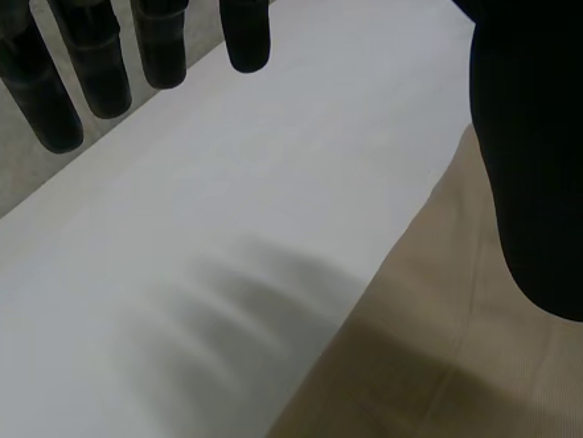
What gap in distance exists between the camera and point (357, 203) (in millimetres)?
271

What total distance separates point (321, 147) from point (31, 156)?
1.356ft

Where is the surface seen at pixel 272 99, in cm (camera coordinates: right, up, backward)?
(-1.6, 9.6, -43.0)

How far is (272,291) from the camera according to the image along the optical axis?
24.7 centimetres

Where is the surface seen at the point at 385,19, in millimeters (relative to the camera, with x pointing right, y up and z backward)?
(77, 166, -449)

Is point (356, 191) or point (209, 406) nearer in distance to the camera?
point (209, 406)

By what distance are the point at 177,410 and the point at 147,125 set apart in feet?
1.355

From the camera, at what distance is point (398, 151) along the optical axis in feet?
0.946

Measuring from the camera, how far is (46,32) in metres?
0.577

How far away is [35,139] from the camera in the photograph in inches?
23.14

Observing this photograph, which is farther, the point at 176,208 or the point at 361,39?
the point at 361,39

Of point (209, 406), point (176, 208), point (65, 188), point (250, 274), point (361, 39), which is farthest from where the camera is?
point (65, 188)

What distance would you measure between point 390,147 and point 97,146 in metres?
0.434

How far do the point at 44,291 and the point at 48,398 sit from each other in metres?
0.120

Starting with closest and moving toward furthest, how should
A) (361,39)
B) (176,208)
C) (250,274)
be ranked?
(250,274)
(176,208)
(361,39)

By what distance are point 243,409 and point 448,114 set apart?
0.193 m

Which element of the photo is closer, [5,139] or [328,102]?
[328,102]

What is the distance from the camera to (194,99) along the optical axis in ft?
1.795

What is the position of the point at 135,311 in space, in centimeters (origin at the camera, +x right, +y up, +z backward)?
(-8.7, -5.2, -28.3)

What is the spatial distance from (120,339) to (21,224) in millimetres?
311

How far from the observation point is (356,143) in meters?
0.314

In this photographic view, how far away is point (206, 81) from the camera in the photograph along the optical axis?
0.585 m

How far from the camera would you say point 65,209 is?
18.89 inches
